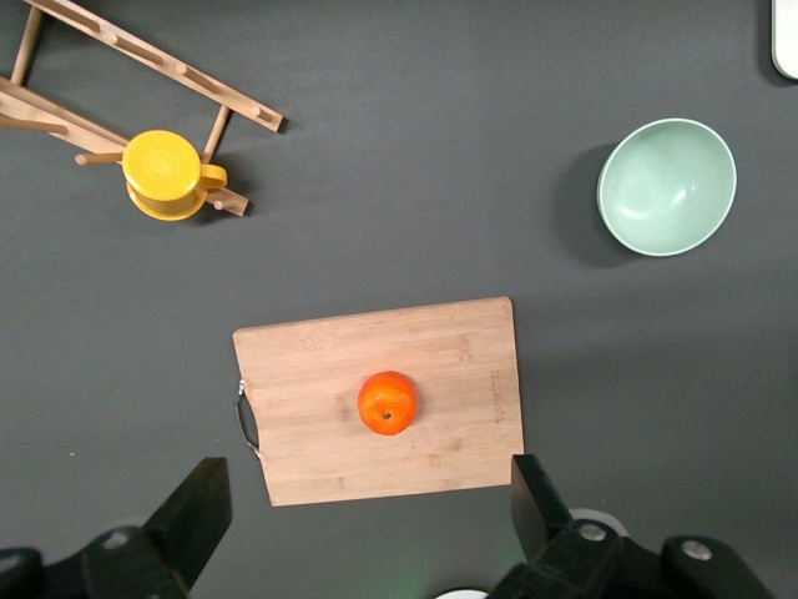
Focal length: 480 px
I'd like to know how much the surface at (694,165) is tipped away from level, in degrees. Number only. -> 41
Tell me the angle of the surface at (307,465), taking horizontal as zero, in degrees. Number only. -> 1
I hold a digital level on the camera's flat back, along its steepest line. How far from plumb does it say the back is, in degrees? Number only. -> 78
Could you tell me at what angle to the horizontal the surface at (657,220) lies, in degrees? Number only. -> 27
